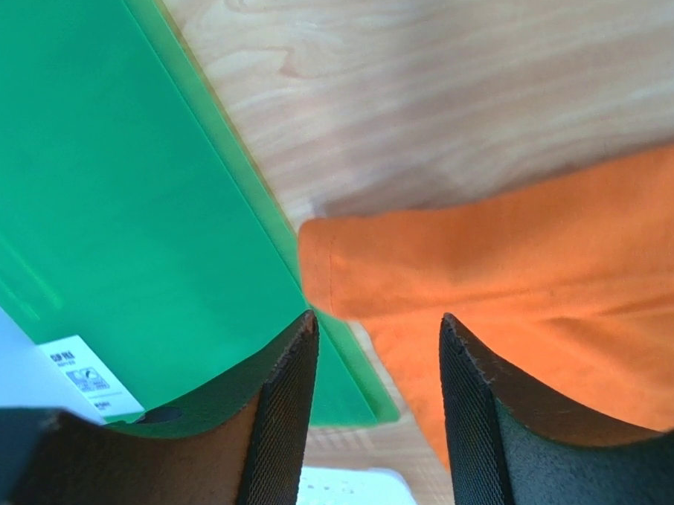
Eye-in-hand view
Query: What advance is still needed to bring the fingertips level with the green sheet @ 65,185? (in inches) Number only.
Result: 3.8
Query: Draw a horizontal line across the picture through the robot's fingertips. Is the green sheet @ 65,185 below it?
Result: nope
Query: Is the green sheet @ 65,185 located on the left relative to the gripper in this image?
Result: yep
